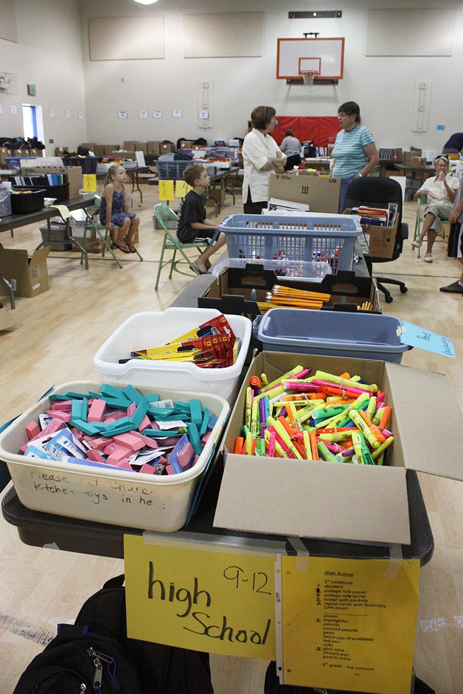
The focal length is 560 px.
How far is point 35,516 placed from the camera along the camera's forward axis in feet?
3.37

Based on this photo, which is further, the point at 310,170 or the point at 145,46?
the point at 145,46

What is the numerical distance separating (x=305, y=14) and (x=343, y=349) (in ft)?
48.7

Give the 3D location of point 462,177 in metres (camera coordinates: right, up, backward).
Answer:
(2.11, 1.55, -5.11)

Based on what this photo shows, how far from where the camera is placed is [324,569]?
3.11 feet

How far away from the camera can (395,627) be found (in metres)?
0.96

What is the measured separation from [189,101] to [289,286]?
1447 cm

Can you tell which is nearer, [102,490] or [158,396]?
[102,490]

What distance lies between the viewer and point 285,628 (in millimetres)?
993

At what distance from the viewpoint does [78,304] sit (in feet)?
16.0

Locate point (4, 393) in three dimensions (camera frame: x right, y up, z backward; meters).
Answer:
(-1.28, -0.26, -3.15)

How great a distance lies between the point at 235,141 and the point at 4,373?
449 inches

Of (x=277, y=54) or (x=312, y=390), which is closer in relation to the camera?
(x=312, y=390)

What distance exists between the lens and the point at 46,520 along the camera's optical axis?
1.02 metres

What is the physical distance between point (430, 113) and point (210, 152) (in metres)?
5.94

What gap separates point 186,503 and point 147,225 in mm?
8224

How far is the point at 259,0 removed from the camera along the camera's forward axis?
13.9m

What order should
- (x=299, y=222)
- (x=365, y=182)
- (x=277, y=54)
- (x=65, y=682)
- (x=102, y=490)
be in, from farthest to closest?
(x=277, y=54) > (x=365, y=182) > (x=299, y=222) > (x=65, y=682) > (x=102, y=490)

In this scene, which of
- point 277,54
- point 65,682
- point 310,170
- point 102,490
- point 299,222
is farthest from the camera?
point 277,54

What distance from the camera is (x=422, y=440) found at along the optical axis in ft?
3.31

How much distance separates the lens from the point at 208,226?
518 cm

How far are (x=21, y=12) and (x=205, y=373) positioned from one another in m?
14.5

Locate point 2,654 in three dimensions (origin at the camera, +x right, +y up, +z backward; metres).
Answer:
(-0.65, -0.87, -1.58)
